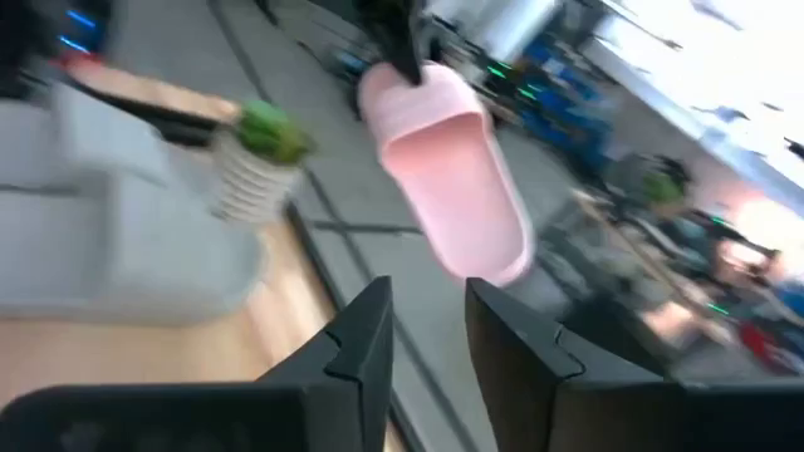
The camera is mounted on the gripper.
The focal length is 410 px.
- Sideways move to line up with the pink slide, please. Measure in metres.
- right: 0.027 m
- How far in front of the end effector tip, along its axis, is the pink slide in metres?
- around 0.266 m
